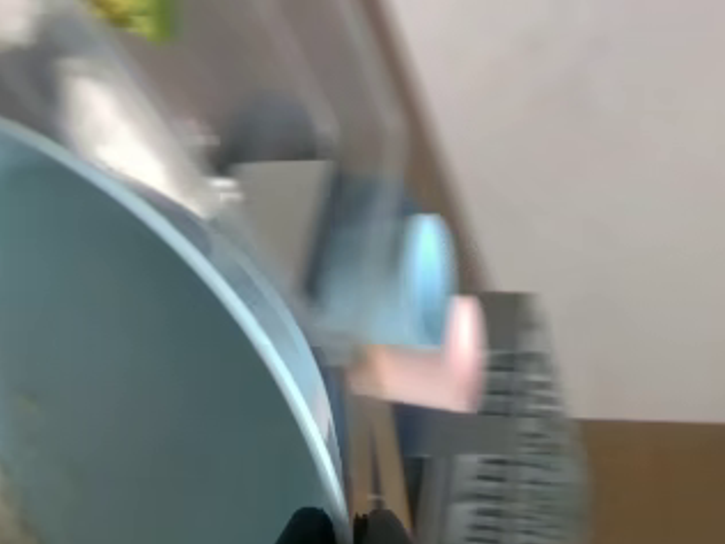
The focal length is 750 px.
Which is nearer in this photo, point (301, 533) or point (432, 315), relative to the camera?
point (301, 533)

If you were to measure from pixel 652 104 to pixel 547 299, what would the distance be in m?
0.338

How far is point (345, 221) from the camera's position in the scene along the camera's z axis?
1.099ft

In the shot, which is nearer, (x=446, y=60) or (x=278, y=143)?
(x=278, y=143)

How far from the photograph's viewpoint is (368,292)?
1.329ft

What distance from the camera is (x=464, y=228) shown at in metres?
0.851

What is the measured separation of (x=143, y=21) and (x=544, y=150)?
21.21 inches

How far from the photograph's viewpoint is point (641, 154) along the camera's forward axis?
71.7 centimetres

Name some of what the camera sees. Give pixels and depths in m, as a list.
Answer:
- bowl [104,395]: 0.131 m

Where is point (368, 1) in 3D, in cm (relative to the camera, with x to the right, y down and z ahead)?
(0.4, -21.3, 59.1)

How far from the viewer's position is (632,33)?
607 mm

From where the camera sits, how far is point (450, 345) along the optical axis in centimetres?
46.0

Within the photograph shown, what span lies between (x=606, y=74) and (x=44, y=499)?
2.006 ft

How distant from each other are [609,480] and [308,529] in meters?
1.232

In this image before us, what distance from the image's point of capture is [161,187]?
284 millimetres

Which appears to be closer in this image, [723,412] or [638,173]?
[638,173]

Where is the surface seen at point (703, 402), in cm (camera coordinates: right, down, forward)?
(50.0, 19.3, 110.7)

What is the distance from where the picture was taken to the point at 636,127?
0.689 m
